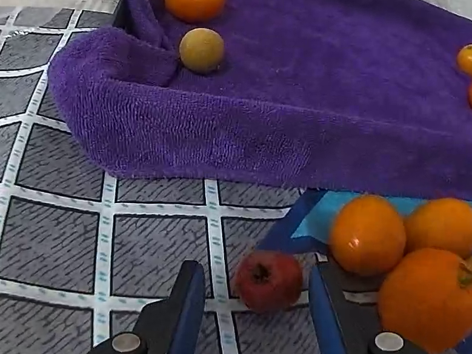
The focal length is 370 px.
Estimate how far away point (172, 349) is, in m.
0.07
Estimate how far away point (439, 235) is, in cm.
14.5
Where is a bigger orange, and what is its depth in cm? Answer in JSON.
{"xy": [429, 299], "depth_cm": 11.4}
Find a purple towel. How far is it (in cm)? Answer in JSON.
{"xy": [338, 85], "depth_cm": 22.0}
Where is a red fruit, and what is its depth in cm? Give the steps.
Pixel: (267, 282)
Edge pixels: (268, 250), (268, 312)
Apparent size = 312 - 250 = 62 px
Real size: about 2.1 cm
Depth = focal length * real size / apparent size = 370 * 2.1 / 62 = 12.5 cm
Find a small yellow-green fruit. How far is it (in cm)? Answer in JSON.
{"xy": [203, 47], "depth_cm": 18.1}
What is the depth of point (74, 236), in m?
0.12
